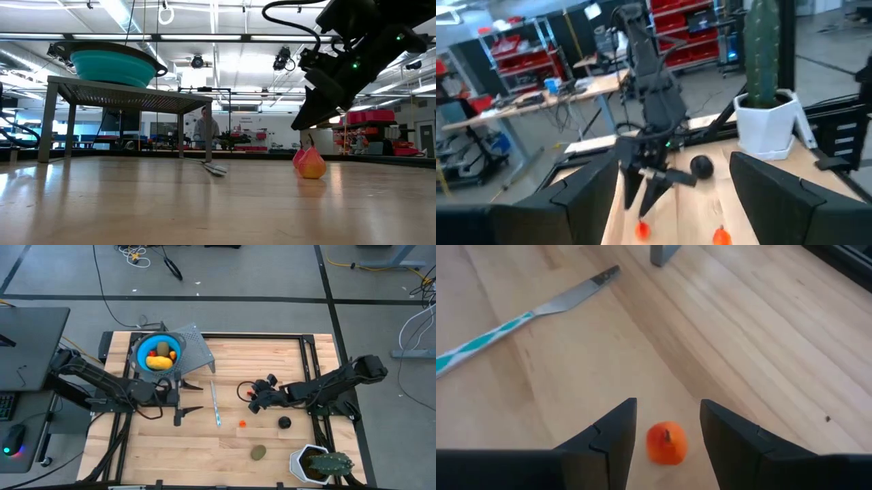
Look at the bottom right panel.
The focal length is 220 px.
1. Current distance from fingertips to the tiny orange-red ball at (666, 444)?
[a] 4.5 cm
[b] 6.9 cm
a
